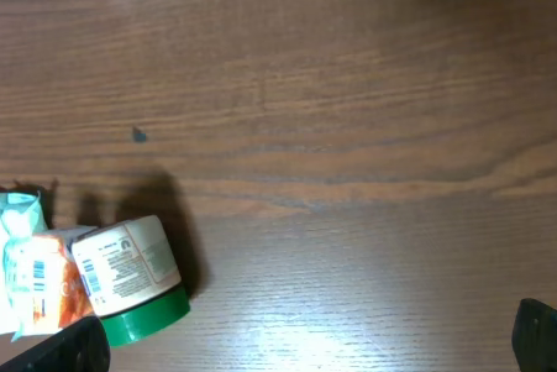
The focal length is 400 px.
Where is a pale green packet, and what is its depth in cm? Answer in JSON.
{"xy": [5, 214], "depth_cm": 34.1}
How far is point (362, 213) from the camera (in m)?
0.32
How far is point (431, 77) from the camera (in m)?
0.30
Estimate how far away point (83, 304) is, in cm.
31.8
